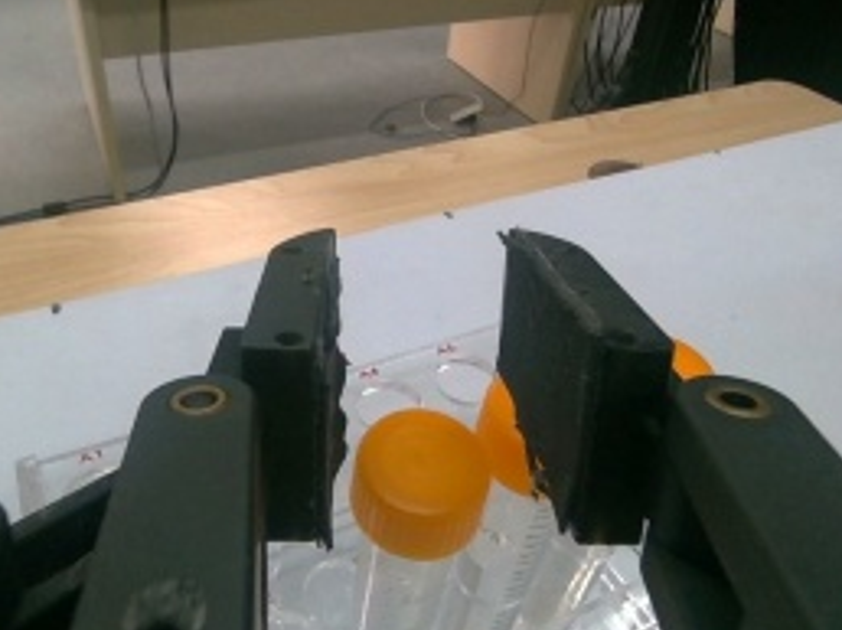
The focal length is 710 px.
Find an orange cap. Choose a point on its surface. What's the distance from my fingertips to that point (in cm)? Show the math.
Where the fingertips would meet: pixel (411, 293), depth ≈ 11.2 cm
Orange cap: pixel (419, 491), depth ≈ 9.0 cm
Forward = object depth − fingertip depth = 9.0 − 11.2 = -2.2 cm
Right of the fingertips ≈ -0.1 cm
Down from the fingertips ≈ 2.5 cm
Straight-line distance = √(forward² + right² + down²) = √((-2.2)² + (-0.1)² + 2.5²) = 3.3 cm
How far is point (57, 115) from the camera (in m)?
1.91
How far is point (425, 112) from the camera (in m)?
2.04
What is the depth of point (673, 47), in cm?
141.7
